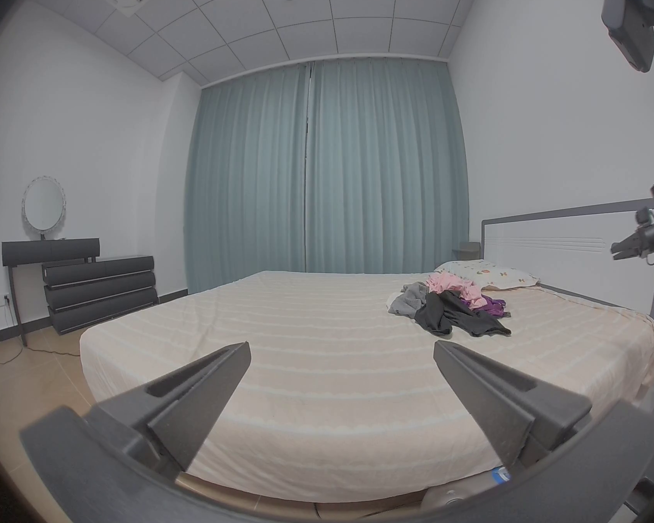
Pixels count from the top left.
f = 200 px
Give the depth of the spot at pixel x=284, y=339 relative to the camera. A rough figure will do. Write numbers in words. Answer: Fifty-seven centimetres.
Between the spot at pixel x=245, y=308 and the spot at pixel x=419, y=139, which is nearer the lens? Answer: The spot at pixel x=245, y=308.
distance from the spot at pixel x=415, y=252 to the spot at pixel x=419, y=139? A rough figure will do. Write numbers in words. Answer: One hundred eighteen centimetres.
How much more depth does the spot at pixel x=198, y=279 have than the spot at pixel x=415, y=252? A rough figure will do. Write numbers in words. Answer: Forty-three centimetres.
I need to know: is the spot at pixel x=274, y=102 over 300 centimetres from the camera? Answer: Nope.
